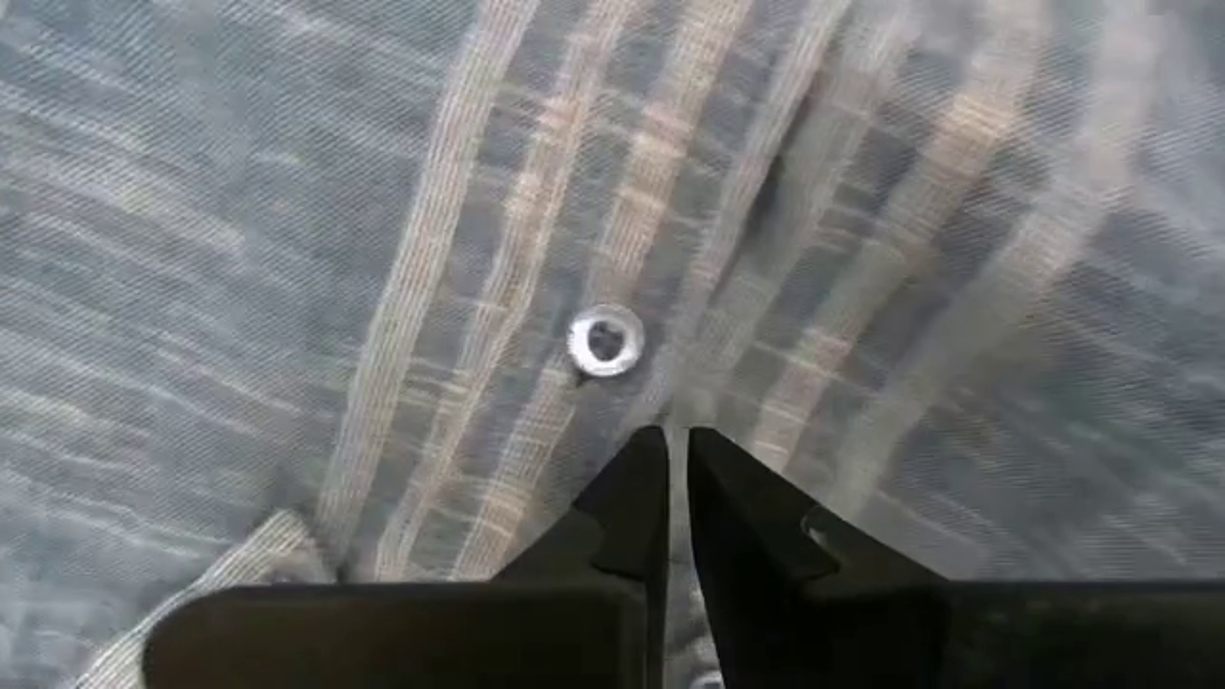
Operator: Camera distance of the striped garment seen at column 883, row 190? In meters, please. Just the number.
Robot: 0.102
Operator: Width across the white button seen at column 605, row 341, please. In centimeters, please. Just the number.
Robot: 1.3
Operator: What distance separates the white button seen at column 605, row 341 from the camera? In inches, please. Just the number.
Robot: 4.3
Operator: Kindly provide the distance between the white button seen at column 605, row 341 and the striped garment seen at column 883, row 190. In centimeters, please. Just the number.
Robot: 5.3
